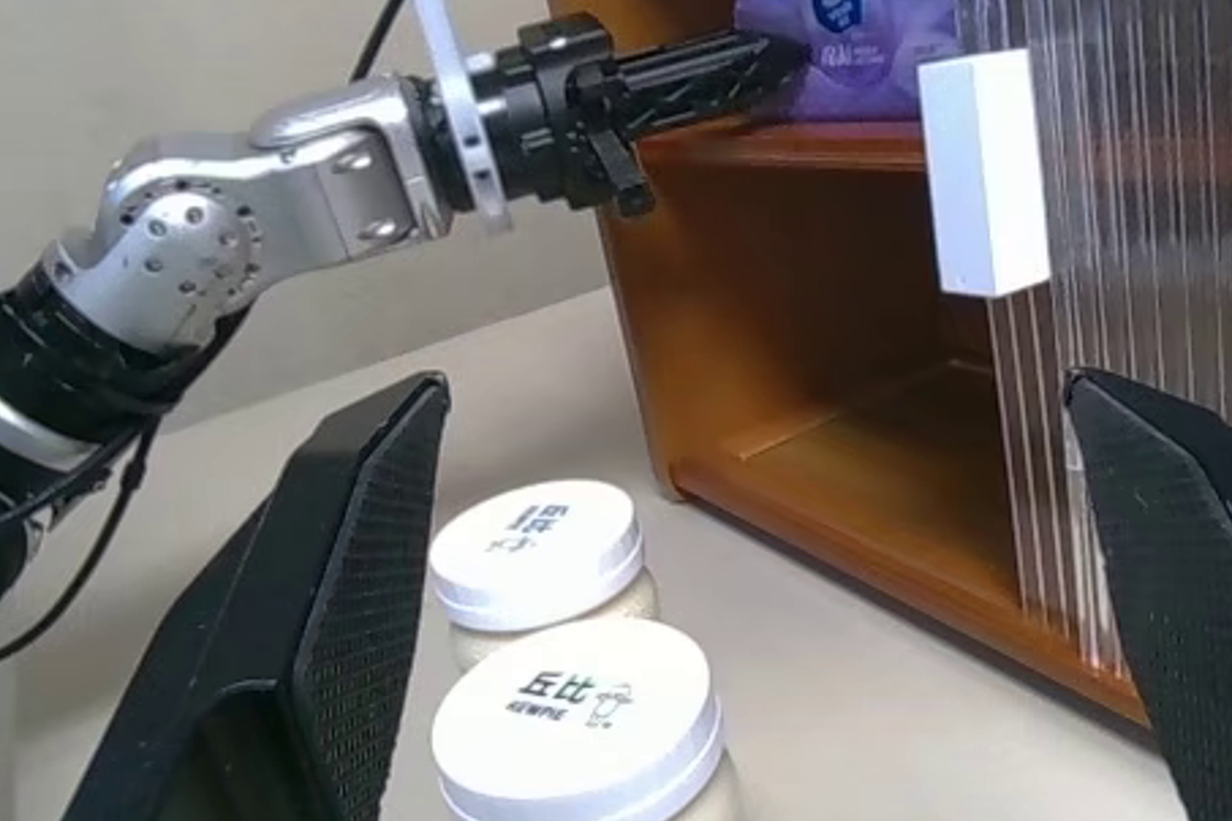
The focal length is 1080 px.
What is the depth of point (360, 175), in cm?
35.0
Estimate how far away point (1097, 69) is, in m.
0.230
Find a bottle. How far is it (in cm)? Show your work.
Position in the image: (580, 754)
Opposite edges: (433, 757), (724, 747)
Span in the image = sqrt((724 - 433)**2 + (757 - 747)**2) = 291 px
Actual span ~ 5.5 cm
Distance from the camera = focal length * actual span / span in the image = 1080 * 5.5 / 291 = 20.4 cm
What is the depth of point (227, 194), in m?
0.339
